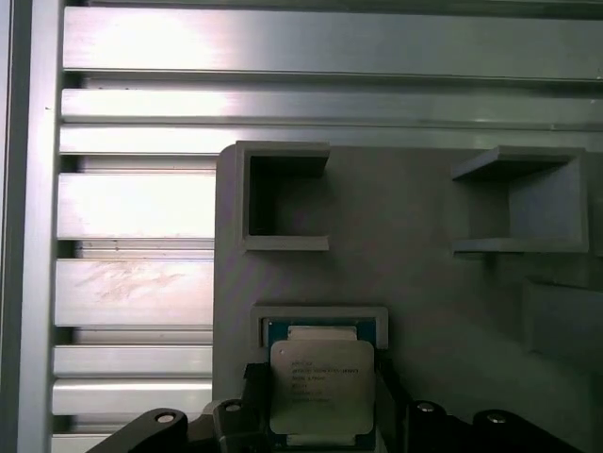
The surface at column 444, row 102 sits 7.1in from the camera.
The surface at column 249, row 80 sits 7.1in from the camera.
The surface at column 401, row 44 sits 7.1in from the camera.
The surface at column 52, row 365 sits 6.7in from the camera.
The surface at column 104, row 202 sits 6.8in from the camera.
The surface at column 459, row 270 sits 6.7in from the camera.
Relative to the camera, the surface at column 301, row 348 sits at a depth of 6.0in.
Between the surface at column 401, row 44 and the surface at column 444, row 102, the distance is 1.4in.
